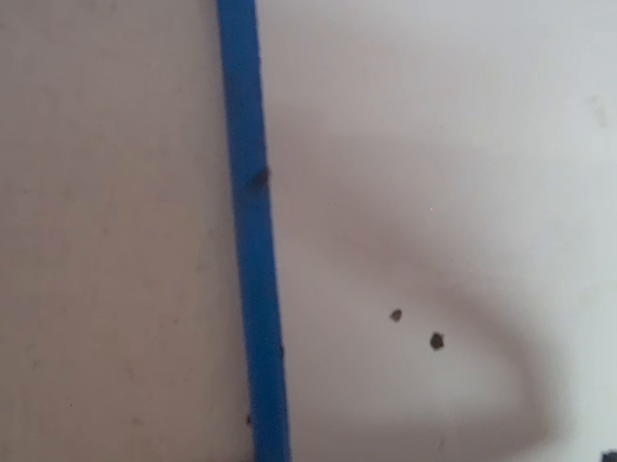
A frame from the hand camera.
<question>Looking at this photo, what's the depth of point (145, 125)? Tell me briefly.</question>
<answer>9.1cm or so.</answer>
<question>Is distance camera to point (194, 330) smaller than 23cm?</question>
<answer>Yes</answer>
<question>Quick one: depth of point (250, 48)? Tell me briefly.</question>
<answer>Around 9.1cm.</answer>
<question>Give an estimate of the distance between point (250, 48) and point (81, 334). Tell me briefly.</question>
<answer>approx 4.9cm</answer>
<question>Find the distance between point (393, 20) and the camera. Tell me briefly.</question>
<answer>9.3cm from the camera.</answer>
